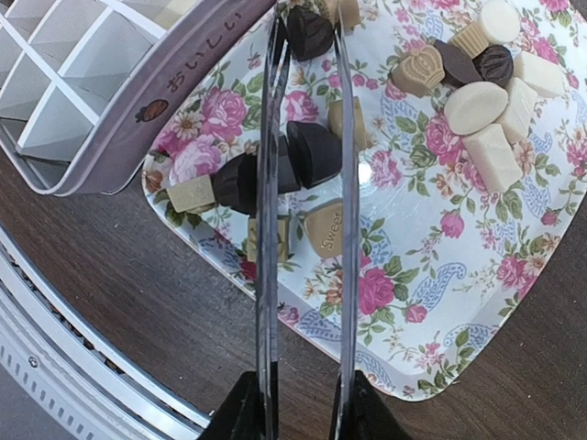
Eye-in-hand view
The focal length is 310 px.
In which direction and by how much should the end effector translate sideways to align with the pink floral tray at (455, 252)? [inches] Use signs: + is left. -3.4
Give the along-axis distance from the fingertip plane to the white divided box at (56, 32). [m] 0.086
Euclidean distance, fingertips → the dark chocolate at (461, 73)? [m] 0.162
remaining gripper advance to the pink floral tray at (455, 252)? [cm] 7.6
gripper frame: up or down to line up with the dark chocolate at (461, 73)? up
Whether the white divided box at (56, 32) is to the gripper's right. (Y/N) N
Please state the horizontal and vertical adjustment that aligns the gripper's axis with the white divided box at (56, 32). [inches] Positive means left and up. (5.5, 5.4)
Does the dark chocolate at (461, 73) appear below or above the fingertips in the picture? above
